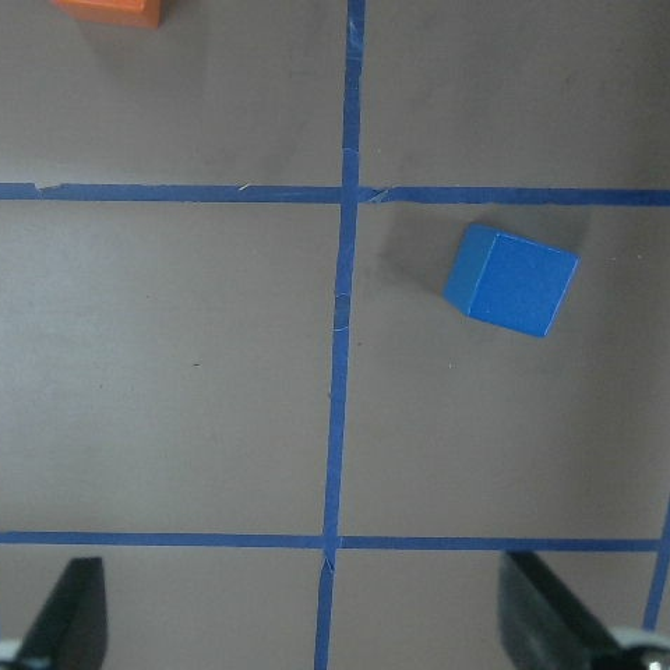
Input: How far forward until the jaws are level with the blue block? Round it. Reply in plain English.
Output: Along where the gripper points, the separation between its tips and the blue block is 8 inches.
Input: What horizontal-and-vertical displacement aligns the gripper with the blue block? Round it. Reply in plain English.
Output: For a straight-on approach to the blue block, shift the end effector 5 inches to the right and 3 inches up.
